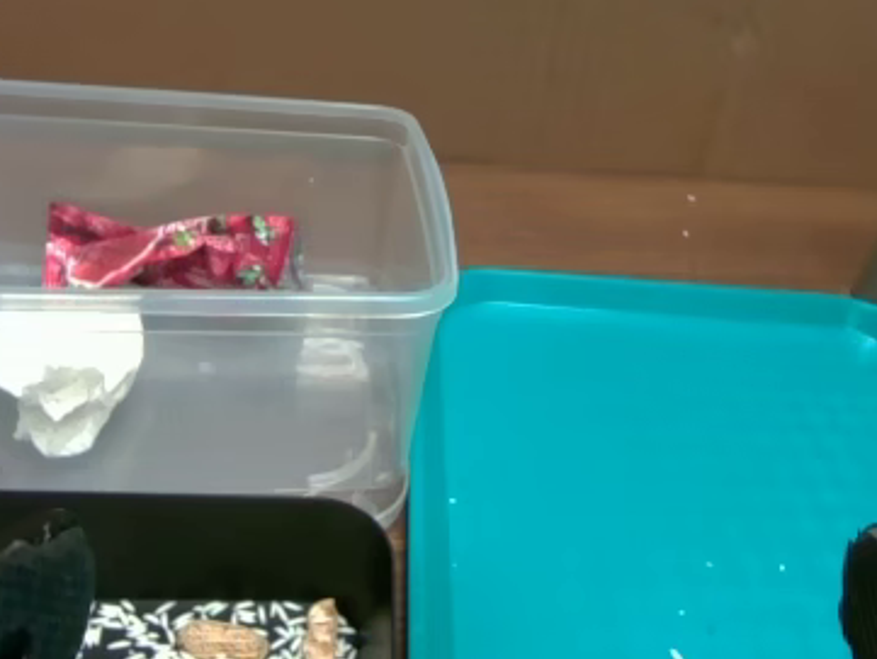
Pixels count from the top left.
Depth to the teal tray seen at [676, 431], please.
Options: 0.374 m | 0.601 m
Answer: 0.374 m
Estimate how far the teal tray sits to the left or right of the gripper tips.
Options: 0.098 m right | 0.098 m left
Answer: 0.098 m right
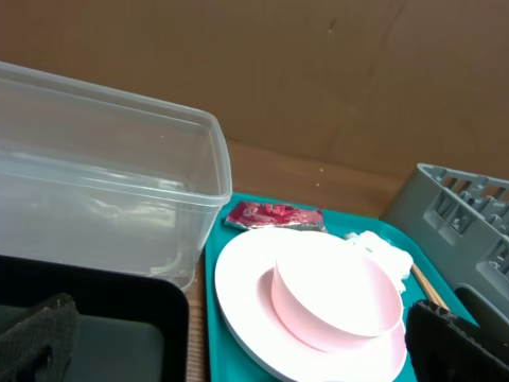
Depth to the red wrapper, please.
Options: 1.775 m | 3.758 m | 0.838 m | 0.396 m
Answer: 0.396 m
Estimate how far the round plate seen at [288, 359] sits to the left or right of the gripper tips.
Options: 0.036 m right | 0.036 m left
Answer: 0.036 m right
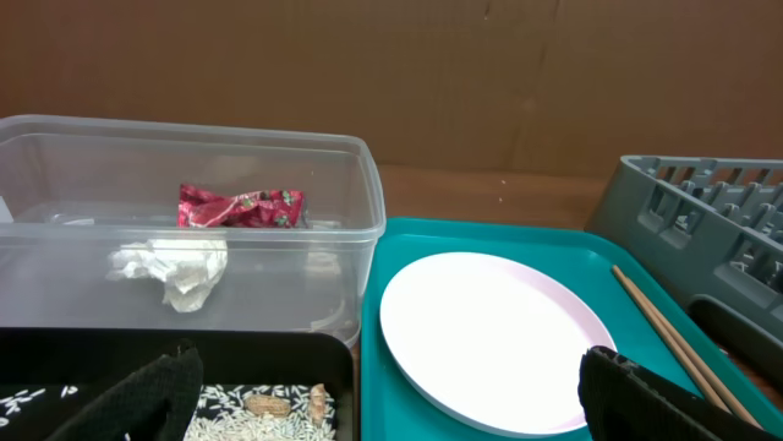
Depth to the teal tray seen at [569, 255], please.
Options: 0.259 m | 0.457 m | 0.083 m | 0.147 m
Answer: 0.457 m
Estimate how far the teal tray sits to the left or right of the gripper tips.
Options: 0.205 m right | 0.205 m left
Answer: 0.205 m right
